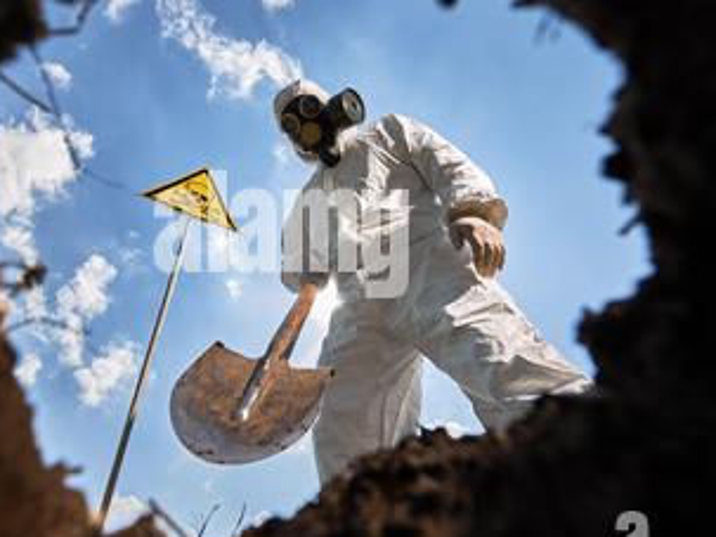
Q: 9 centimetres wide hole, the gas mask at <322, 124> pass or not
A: no
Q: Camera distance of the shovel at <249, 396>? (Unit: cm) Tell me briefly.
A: The depth is 170 centimetres.
